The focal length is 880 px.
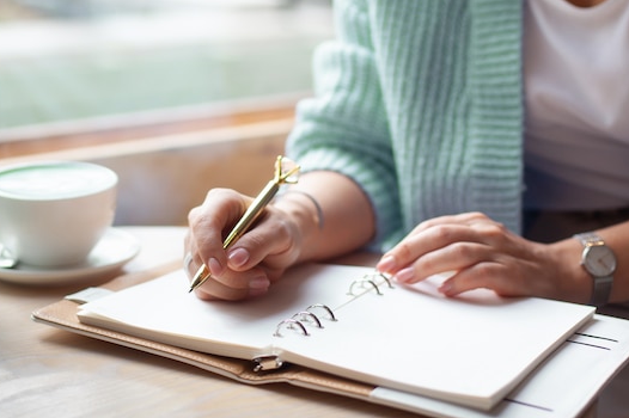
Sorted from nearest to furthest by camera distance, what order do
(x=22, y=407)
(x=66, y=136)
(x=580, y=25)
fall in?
(x=22, y=407) < (x=580, y=25) < (x=66, y=136)

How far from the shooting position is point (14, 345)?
80 centimetres

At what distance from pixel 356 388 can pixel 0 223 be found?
0.47 metres

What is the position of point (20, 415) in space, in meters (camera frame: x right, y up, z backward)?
(-0.22, -0.16, -0.68)

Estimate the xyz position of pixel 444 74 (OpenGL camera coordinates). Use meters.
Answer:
(0.18, 0.18, -1.18)

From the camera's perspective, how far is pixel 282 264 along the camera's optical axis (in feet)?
2.96

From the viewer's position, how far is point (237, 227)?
840 millimetres

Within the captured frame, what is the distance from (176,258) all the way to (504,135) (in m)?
0.44

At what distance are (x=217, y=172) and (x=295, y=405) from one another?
0.92 meters

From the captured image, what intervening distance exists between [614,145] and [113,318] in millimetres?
698

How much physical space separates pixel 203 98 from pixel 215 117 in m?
0.07

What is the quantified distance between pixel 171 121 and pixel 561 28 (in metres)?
0.78

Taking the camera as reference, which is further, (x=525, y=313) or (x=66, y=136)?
(x=66, y=136)

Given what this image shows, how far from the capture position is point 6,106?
4.83ft

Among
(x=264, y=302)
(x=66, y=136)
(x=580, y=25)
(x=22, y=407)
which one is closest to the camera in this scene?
(x=22, y=407)

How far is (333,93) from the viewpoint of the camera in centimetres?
122

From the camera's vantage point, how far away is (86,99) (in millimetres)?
1585

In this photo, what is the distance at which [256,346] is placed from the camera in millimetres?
726

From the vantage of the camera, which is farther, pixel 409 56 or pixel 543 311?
pixel 409 56

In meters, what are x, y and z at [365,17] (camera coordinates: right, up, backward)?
(0.07, 0.27, -1.25)

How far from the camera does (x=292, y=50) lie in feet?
6.69

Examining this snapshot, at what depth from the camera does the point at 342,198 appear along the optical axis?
1.09 m

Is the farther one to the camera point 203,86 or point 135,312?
point 203,86
